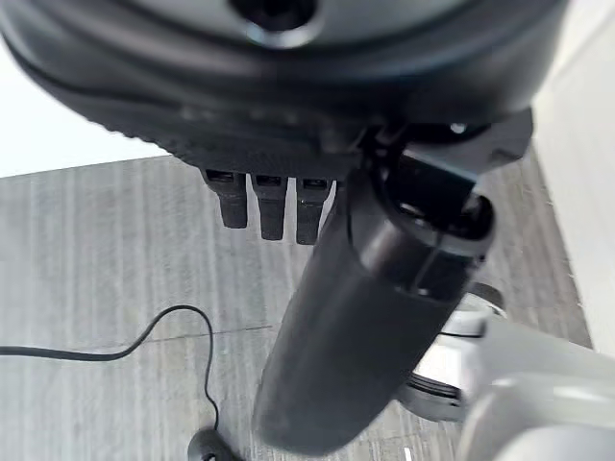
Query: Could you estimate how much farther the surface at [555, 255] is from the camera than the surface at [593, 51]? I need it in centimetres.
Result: It's 16.6 centimetres farther away.
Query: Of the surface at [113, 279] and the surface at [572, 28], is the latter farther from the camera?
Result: no
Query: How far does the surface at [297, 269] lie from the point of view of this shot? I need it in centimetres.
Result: 63.0 centimetres, roughly.
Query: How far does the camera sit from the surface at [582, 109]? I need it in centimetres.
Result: Its depth is about 50.3 centimetres.
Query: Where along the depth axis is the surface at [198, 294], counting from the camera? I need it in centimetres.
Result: Its depth is about 61.9 centimetres.
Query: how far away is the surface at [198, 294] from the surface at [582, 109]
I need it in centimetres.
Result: I get 79.7 centimetres.
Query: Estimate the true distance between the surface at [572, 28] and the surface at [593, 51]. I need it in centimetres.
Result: Somewhere around 6.3 centimetres.
